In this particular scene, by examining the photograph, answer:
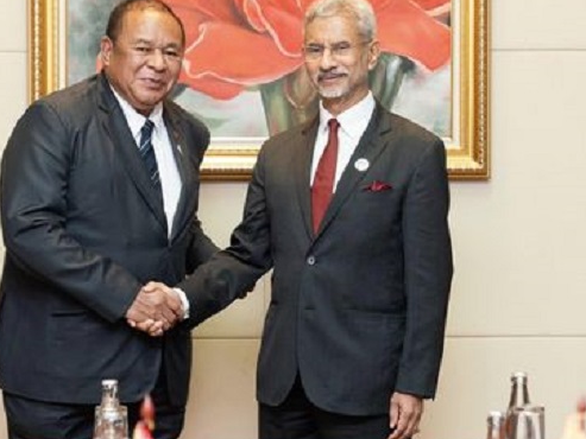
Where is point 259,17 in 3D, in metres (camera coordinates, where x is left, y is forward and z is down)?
(0.11, 5.06, -0.64)

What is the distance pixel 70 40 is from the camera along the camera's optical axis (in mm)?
5001

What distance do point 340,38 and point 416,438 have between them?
5.14 feet

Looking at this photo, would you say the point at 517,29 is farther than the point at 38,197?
Yes

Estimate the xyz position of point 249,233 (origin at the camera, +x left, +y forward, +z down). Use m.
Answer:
(0.12, 4.40, 0.04)

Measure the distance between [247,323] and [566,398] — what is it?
1070mm

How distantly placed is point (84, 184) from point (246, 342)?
1163 mm

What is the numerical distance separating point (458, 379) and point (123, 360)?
1433mm

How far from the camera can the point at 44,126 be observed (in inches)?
164

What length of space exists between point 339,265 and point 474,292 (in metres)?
1.13

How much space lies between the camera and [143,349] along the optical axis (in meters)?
4.18

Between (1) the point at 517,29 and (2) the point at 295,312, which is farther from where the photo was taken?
(1) the point at 517,29

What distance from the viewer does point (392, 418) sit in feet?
13.5

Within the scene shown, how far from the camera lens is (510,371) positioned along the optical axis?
205 inches

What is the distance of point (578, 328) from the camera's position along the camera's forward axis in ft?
17.2

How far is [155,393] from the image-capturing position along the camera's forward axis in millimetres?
4236

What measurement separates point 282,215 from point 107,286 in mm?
535

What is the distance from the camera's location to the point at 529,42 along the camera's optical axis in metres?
5.16

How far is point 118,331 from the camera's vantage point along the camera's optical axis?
13.7ft

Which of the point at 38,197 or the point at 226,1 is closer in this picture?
the point at 38,197

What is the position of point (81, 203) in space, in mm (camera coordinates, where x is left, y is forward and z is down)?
(554, 4178, -42)
